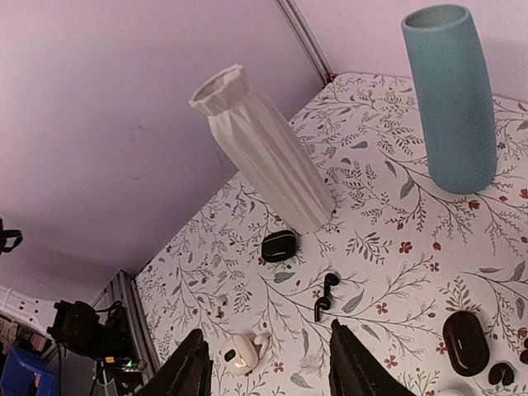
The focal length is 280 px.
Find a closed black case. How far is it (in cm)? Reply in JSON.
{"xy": [279, 245], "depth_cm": 38.8}
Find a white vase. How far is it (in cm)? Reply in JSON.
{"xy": [264, 161], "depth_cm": 30.6}
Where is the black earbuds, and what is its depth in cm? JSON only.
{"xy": [325, 294], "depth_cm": 32.2}
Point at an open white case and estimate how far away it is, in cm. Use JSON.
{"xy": [239, 353], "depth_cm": 30.8}
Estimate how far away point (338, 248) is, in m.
0.360
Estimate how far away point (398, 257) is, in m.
0.305
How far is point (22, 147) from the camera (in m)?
0.409
